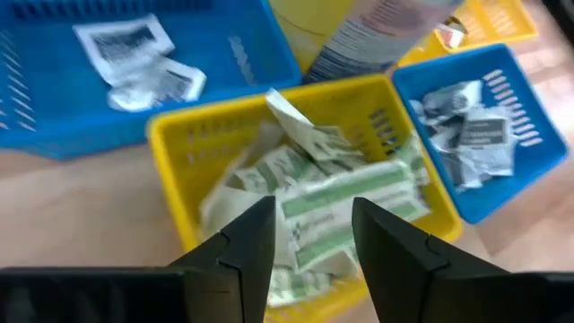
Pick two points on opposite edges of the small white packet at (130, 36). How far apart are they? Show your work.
Physical span: about 5.1 cm
Edge pixels: (91, 60), (157, 20)
Span in the image = sqrt((157 - 91)^2 + (60 - 20)^2) = 77 px
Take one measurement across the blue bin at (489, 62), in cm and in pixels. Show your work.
Physical span: about 11.3 cm
Edge pixels: (450, 55), (519, 192)
Span in the image = sqrt((519 - 450)^2 + (192 - 55)^2) = 153 px
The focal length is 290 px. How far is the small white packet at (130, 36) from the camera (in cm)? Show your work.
Depth = focal length * physical span / span in the image = 290 * 5.1 / 77 = 19.2 cm
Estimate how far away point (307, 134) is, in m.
0.149
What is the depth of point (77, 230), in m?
0.156
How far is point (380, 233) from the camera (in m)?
0.079
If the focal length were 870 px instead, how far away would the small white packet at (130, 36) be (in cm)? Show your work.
Depth = focal length * physical span / span in the image = 870 * 5.1 / 77 = 57.6 cm
